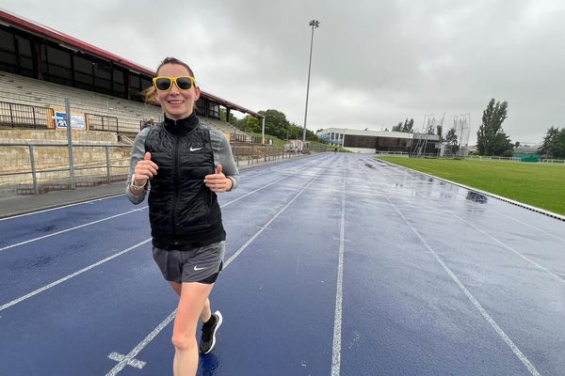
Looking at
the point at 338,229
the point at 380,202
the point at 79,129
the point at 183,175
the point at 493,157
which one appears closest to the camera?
the point at 183,175

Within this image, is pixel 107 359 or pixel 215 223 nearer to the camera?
pixel 215 223

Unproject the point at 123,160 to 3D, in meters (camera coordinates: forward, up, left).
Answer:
(12.16, 1.25, 7.12)

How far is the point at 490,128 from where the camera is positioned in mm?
79688

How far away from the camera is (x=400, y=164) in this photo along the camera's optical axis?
3425 cm

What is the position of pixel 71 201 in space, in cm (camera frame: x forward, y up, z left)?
(736, -37, 574)

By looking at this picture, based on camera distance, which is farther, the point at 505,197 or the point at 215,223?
the point at 505,197

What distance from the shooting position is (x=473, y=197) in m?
11.6

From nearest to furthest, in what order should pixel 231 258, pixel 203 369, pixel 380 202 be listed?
pixel 203 369
pixel 231 258
pixel 380 202

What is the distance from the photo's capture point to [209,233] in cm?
181

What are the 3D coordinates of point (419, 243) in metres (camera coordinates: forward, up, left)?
(5.71, -1.18, -2.89)

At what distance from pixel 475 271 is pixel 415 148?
253ft

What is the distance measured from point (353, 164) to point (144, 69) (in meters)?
22.4

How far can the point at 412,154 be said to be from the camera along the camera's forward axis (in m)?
70.8

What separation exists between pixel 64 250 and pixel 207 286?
13.4ft

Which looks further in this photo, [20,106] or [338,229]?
[20,106]

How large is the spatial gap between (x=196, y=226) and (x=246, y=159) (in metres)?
23.5

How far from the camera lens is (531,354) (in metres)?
2.69

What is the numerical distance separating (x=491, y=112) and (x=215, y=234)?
102 m

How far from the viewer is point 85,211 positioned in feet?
21.9

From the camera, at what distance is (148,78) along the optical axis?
85.6 ft

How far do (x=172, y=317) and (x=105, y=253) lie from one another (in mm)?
2298

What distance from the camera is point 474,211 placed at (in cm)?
898
